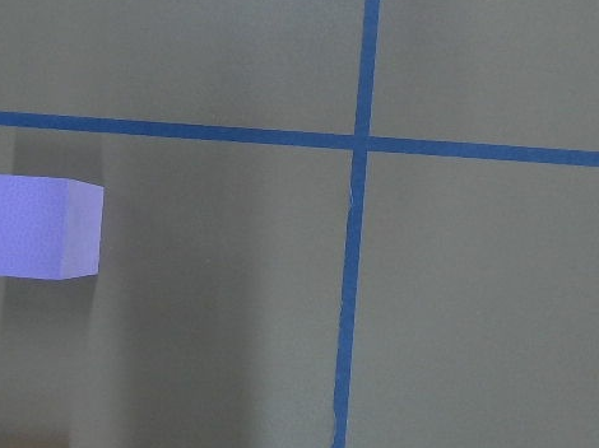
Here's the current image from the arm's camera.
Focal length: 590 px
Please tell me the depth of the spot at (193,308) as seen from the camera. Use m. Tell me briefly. Approximately 0.404 meters.
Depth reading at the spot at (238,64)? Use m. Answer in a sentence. It's roughly 0.404 meters from the lens.
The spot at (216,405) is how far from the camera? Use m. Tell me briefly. Depth: 0.404 meters.
